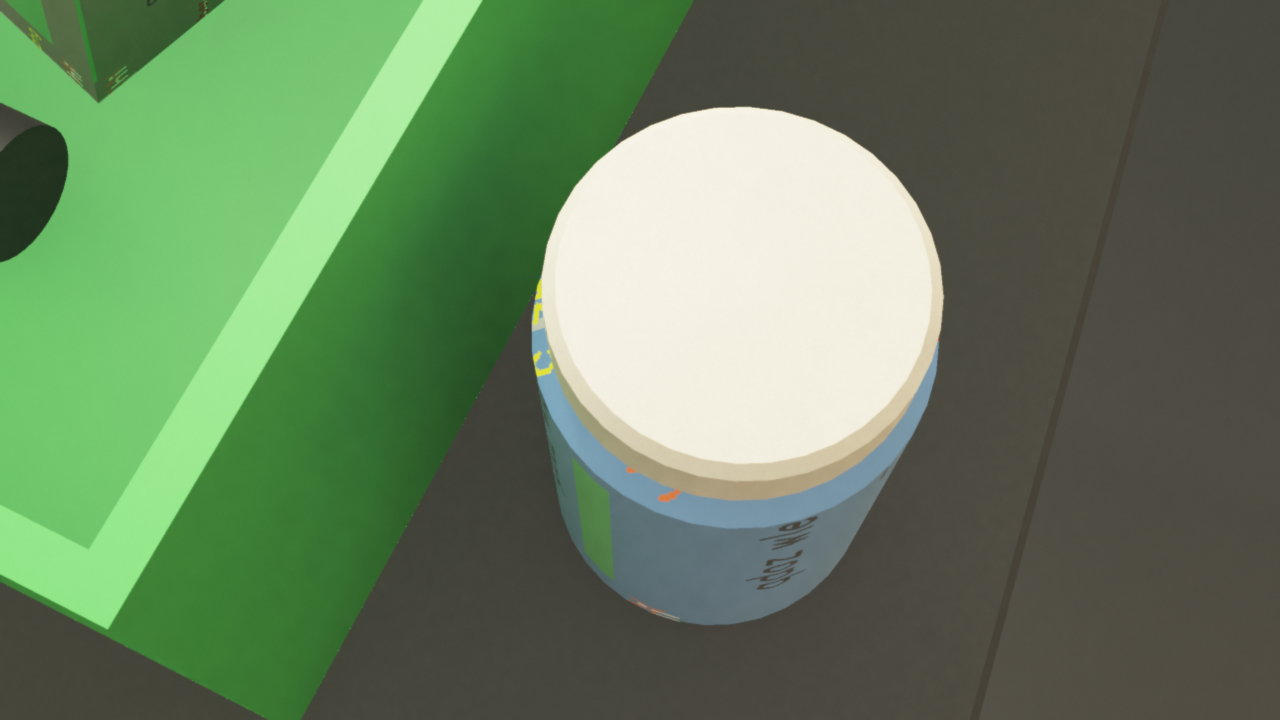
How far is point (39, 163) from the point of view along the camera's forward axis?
327 millimetres

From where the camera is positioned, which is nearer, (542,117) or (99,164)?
(542,117)

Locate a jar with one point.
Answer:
[731, 357]

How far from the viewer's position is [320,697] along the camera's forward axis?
32.3cm

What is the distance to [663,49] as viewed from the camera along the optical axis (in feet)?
1.21

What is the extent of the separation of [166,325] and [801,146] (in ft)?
0.54

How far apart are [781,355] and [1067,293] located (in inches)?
5.58

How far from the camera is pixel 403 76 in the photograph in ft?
0.77

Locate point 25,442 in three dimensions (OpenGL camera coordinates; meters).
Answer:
(-0.127, -0.017, -0.337)

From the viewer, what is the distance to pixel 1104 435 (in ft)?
3.52

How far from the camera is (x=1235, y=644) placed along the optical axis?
3.373 feet

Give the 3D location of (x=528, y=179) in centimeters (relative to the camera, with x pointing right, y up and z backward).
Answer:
(-2.1, 3.4, -30.6)

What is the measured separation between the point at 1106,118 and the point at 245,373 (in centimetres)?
22.3

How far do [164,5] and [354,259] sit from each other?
0.323 ft

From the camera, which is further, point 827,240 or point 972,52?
point 972,52

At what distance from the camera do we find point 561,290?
9.22 inches

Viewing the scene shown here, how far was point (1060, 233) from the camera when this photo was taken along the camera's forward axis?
14.04 inches
